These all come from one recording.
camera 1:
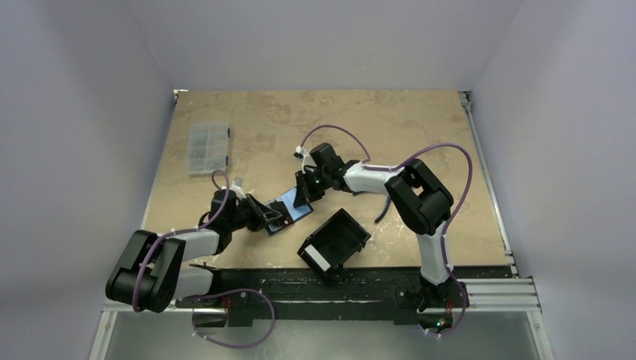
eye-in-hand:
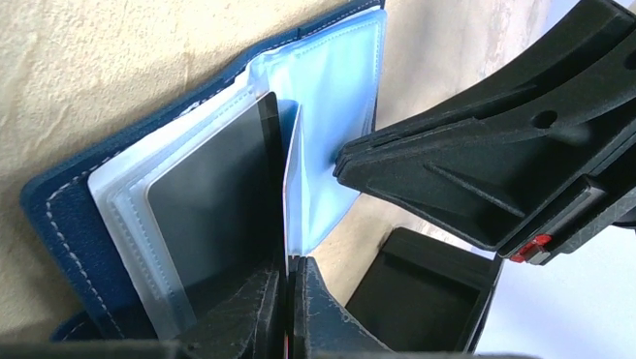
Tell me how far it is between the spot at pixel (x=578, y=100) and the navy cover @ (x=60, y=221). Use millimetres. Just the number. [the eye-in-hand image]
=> 165
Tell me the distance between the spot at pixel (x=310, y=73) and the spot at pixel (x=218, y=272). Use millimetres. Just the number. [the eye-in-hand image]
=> 78
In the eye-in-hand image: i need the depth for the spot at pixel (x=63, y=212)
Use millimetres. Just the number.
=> 91
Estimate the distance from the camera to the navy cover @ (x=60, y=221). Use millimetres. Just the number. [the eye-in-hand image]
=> 91
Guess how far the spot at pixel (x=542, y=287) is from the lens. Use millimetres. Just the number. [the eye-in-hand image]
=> 742
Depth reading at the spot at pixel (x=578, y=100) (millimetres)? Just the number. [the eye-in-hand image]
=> 150
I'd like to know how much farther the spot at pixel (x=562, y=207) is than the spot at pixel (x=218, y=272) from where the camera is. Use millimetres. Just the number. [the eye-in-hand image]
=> 29
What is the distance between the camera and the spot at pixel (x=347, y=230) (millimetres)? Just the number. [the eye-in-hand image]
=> 244
